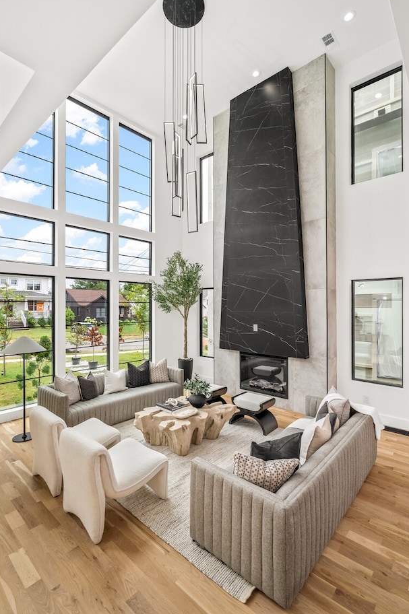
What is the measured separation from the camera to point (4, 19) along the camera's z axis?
1.14 metres

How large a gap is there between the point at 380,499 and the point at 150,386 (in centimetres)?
339

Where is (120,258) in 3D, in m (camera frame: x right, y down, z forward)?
(-1.69, -0.98, 6.14)

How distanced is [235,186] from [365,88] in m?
2.39

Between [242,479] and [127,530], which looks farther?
[127,530]

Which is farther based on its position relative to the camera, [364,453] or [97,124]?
[97,124]

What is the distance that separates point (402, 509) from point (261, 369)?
2.97 meters

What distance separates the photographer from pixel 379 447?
12.2 feet

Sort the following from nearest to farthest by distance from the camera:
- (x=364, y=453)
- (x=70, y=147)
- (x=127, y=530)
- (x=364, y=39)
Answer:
(x=127, y=530) < (x=364, y=453) < (x=364, y=39) < (x=70, y=147)

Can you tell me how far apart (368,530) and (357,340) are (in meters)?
2.83

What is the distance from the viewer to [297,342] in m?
4.77

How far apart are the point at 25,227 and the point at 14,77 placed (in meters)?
3.79

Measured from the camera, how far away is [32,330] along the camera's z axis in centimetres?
483

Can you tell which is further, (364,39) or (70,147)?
(70,147)

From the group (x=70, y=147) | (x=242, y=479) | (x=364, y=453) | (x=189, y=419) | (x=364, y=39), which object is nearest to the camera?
(x=242, y=479)

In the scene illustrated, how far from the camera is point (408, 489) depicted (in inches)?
113

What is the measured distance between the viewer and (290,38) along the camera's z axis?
4288 mm

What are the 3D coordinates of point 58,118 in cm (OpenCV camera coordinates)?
(-245, -318, 509)

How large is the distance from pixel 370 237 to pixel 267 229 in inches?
60.3

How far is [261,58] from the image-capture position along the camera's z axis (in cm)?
469

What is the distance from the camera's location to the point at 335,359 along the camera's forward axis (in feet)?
16.1

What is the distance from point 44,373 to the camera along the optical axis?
5.00 metres

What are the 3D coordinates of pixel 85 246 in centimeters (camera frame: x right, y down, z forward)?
(-218, -112, 556)
